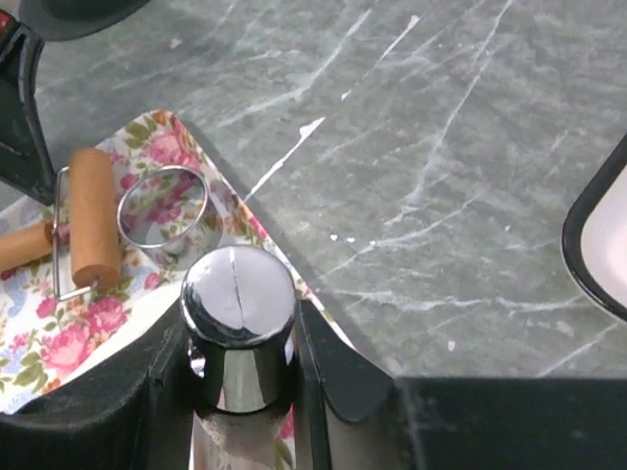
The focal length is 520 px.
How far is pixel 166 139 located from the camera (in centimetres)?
39.2

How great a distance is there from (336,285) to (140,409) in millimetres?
232

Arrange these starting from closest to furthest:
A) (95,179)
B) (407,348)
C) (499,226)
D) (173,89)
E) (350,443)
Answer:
(350,443) → (407,348) → (499,226) → (95,179) → (173,89)

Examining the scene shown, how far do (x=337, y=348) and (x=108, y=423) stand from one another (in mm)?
53

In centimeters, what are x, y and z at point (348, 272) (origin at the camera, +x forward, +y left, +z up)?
(30.6, -1.9, -2.2)

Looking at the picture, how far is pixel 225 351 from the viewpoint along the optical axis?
9.8 cm

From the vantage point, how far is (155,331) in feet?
0.372

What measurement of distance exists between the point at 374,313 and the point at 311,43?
234mm

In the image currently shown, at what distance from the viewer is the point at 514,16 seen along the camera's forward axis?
0.379 metres

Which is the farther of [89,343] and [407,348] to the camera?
[89,343]

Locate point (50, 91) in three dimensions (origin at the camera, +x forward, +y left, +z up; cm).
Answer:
(46.8, 24.5, 13.4)

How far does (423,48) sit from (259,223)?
0.181 metres

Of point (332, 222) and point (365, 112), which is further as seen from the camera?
point (365, 112)

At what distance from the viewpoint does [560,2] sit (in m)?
0.375

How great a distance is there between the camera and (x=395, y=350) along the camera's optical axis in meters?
0.277

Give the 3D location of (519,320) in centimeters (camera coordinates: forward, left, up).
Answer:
(27.1, -10.4, -4.3)

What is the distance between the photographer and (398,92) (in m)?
0.368

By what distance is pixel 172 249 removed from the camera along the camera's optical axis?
318 mm

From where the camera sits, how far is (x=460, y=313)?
279mm

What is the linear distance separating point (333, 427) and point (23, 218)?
0.396 m

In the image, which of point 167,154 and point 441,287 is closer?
point 441,287

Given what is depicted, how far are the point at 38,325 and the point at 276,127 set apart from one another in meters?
0.213

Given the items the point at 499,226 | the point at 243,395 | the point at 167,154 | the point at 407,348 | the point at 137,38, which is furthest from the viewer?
the point at 137,38
